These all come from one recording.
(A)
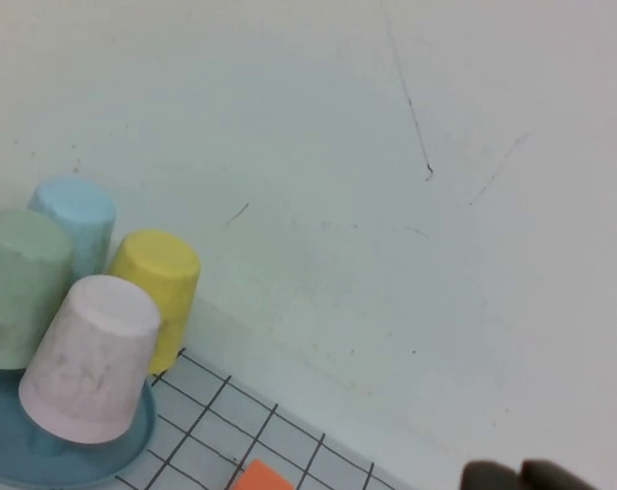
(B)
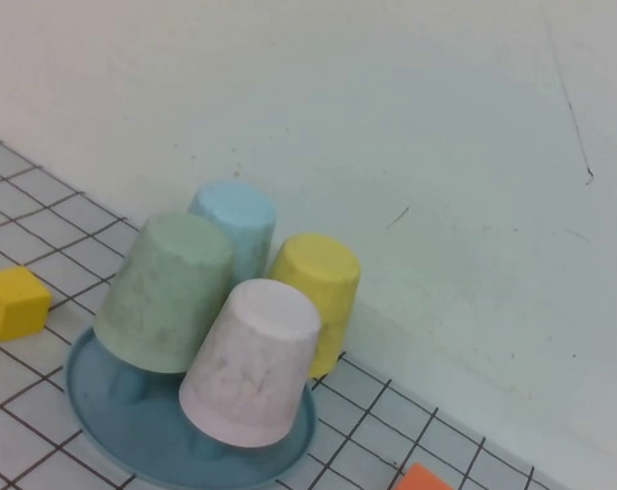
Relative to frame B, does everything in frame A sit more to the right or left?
Left.
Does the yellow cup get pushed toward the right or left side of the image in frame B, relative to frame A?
Right.
